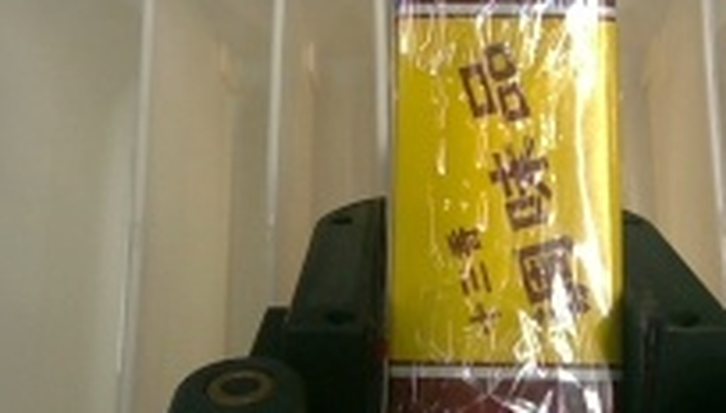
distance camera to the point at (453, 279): 86 millimetres
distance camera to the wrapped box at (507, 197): 87 millimetres
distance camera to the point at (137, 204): 167 millimetres
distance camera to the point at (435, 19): 90 millimetres
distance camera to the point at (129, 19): 202 millimetres
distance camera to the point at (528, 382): 84 millimetres
